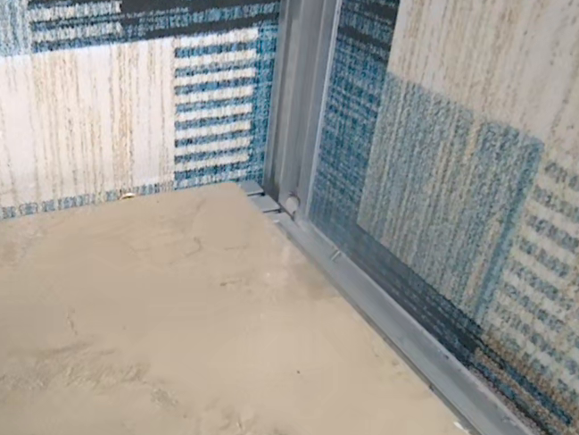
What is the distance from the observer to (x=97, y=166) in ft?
1.606

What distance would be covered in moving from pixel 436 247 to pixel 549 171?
95 mm

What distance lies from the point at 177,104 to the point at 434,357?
0.864 ft

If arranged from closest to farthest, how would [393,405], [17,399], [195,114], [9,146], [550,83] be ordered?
[17,399] < [393,405] < [550,83] < [9,146] < [195,114]

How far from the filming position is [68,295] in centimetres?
36.2

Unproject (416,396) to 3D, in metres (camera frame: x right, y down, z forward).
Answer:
(0.062, 0.088, 0.340)

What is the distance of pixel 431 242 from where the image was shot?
17.66 inches

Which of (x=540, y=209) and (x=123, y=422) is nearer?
(x=123, y=422)

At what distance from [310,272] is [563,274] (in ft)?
0.446

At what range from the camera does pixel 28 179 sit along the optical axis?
0.463 m

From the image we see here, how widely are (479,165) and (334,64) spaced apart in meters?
0.158

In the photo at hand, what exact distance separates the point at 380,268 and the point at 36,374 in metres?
0.281

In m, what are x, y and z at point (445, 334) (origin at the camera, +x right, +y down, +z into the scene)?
(0.098, 0.076, 0.448)

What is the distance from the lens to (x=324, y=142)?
0.540 m

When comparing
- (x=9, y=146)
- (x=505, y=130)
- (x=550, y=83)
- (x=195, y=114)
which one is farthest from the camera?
(x=195, y=114)

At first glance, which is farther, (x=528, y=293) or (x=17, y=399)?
(x=528, y=293)

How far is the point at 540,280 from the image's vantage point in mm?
380

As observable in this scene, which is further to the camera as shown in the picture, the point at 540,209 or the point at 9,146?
the point at 9,146

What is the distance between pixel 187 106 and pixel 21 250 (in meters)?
0.185

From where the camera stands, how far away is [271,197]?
22.21 inches

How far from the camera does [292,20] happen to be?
49.7cm

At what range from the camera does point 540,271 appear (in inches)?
14.92

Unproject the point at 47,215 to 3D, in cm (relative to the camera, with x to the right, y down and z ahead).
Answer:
(-18.5, -0.3, 43.8)
